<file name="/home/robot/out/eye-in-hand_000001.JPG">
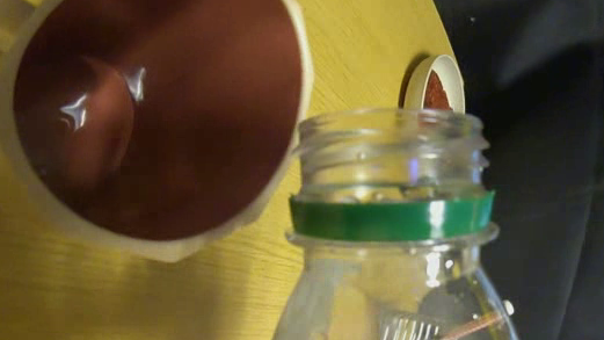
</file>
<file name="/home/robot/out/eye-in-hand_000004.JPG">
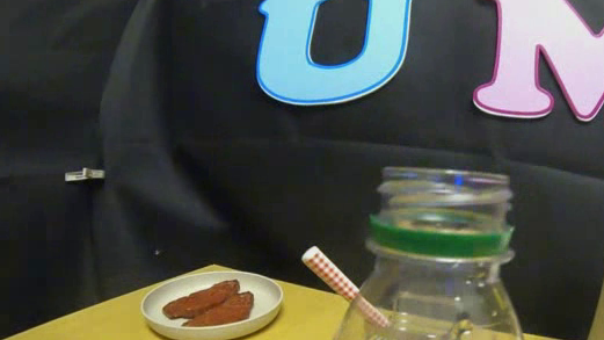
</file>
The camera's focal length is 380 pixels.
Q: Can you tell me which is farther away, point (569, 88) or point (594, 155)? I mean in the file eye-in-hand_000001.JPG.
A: Point (569, 88).
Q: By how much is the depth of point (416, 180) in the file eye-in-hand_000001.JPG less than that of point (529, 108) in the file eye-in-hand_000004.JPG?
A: 398 mm.
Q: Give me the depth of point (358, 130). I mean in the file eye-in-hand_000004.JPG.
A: Roughly 625 mm.
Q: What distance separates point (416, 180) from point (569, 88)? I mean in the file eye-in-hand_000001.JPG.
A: Roughly 784 mm.
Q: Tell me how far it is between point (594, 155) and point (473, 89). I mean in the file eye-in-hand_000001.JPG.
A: Roughly 306 mm.
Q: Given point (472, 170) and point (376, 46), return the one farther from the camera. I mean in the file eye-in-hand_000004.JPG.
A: Point (376, 46).
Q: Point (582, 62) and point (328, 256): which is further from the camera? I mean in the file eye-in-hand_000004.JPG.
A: Point (328, 256).
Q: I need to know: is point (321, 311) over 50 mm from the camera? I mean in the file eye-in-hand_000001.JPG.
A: Yes.
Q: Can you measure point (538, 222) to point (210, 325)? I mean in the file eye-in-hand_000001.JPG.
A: Roughly 566 mm.
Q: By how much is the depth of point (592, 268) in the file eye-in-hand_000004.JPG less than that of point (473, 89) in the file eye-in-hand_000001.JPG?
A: 368 mm.
